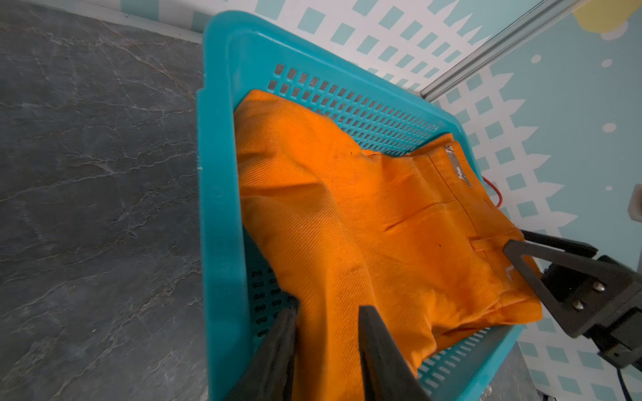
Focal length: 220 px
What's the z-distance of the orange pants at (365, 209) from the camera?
Roughly 26.7 centimetres from the viewpoint.
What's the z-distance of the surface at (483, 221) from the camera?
Roughly 27.1 centimetres from the viewpoint.
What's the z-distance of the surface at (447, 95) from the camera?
Roughly 59.1 centimetres from the viewpoint.
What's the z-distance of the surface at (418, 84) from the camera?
Roughly 57.2 centimetres from the viewpoint.
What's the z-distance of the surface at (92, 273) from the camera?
Roughly 14.3 centimetres from the viewpoint.
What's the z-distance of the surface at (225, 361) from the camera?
Roughly 8.2 centimetres from the viewpoint.
